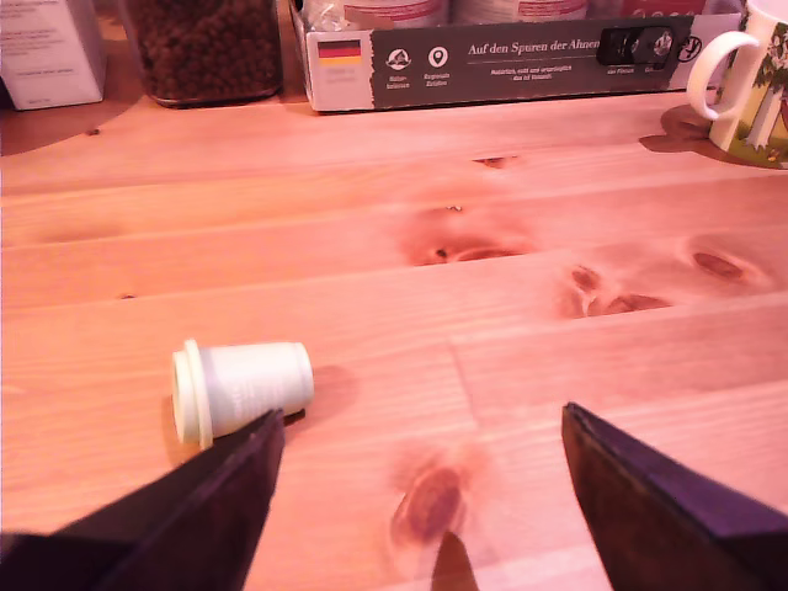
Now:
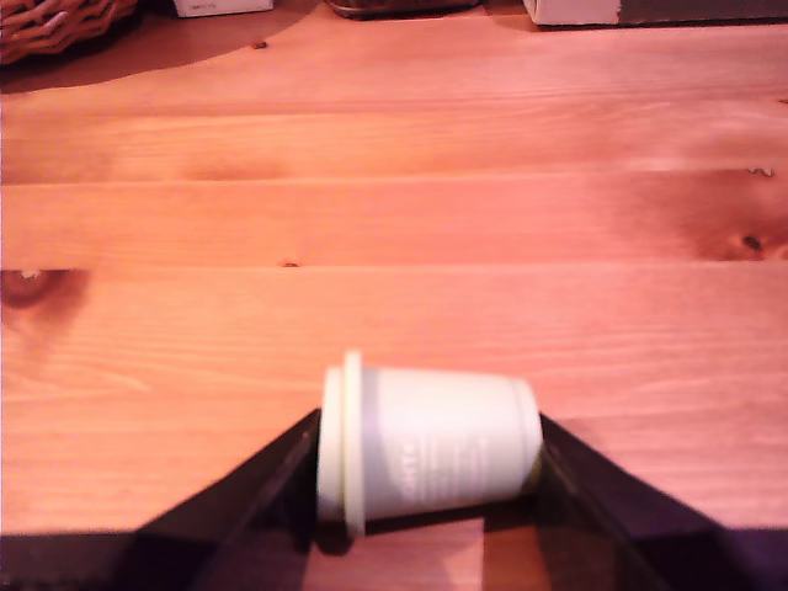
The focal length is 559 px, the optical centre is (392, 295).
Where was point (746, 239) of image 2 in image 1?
[438, 251]
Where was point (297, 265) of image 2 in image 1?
[133, 296]
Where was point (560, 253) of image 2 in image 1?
[324, 270]
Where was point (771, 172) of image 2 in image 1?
[460, 208]
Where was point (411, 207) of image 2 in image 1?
[221, 249]
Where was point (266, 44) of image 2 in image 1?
[99, 131]
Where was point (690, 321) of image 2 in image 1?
[399, 303]
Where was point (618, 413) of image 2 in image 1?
[351, 360]
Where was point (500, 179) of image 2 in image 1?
[286, 224]
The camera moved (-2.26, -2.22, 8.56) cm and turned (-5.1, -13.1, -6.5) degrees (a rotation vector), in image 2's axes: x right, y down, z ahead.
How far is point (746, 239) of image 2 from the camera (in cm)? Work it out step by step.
Same point in image 1: (438, 251)
Lens distortion: small
With the camera's turn undone = (438, 251) rotated by (5.1, 13.1, 6.5) degrees = (581, 210)
Disparity in x = 581 − 746 = -165 px
Pixels from centre = 581 − 392 = 189 px
Depth = (focal length × move right − pixels from centre × move ahead) / disparity = (559 × (-2.26) − 189 × 8.56) / (-165) = (-1263.34 − 1617.84) / (-165) = -2881.18 / (-165) = 17.5 cm
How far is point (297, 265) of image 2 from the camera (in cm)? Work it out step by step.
Same point in image 1: (133, 296)
Lens distortion: small
With the camera's turn undone = (133, 296) rotated by (5.1, 13.1, 6.5) degrees = (279, 227)
Disparity in y = 227 − 265 = -38 px
Pixels from centre = 227 − 295 = -68 px
Depth = (focal length × move down − pixels from centre × move ahead) / disparity = (559 × (-2.22) − (-68) × 8.56) / (-38) = (-1240.98 − (-582.08)) / (-38) = -658.9 / (-38) = 17.3 cm
